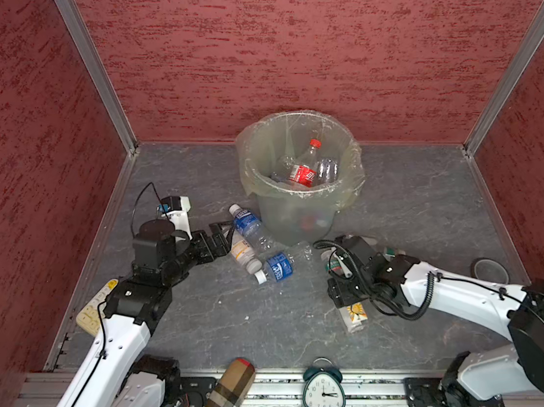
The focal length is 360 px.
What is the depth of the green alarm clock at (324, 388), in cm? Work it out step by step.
Actual size ~ 8.4 cm
Edge pixels: (303, 388), (344, 388)
Apparent size = 344 - 303 = 41 px
Distance from the camera = focal length * actual size / apparent size = 360 * 8.4 / 41 = 73.8 cm
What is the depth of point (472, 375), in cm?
61.6
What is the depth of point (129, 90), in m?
1.107
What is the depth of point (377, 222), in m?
1.045
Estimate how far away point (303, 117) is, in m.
0.916
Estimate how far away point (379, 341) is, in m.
0.835
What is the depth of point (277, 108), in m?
1.142
